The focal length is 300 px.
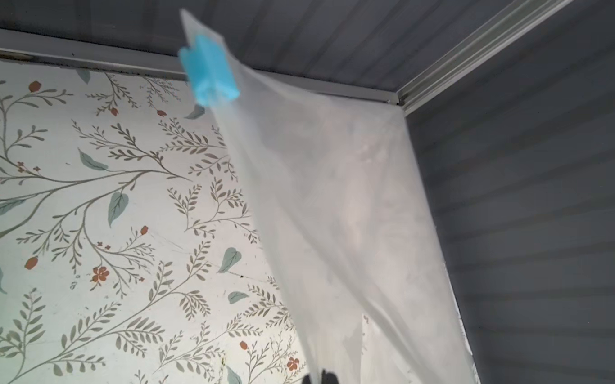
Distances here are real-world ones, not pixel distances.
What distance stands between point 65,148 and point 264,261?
21.7cm

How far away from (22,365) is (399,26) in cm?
54.3

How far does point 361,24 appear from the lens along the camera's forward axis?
17.07 inches

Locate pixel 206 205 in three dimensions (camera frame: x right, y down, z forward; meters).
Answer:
(-0.112, 0.016, 0.342)

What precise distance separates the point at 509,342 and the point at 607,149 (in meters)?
0.328

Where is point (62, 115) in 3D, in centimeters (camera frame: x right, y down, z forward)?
(-22.8, -6.5, 29.7)

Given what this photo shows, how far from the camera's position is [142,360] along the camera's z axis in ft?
0.875

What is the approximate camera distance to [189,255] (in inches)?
12.44

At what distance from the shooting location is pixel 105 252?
279 mm

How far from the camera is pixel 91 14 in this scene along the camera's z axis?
32.5 centimetres

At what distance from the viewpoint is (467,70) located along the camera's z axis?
0.554 metres

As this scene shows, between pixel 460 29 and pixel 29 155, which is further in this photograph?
pixel 460 29

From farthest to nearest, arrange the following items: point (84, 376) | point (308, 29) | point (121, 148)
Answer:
point (308, 29) > point (121, 148) > point (84, 376)

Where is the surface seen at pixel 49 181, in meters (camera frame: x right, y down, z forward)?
(-0.226, -0.007, 0.275)

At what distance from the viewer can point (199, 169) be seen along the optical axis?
0.350 m

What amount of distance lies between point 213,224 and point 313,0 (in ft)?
0.886

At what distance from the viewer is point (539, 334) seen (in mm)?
472

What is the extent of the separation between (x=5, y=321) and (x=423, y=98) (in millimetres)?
667

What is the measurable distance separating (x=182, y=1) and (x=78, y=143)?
6.72 inches

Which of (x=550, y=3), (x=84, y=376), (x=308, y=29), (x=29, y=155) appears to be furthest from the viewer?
(x=550, y=3)

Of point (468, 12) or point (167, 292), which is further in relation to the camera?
point (468, 12)

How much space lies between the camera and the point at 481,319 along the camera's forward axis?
0.550 metres

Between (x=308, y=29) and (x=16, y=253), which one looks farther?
(x=308, y=29)
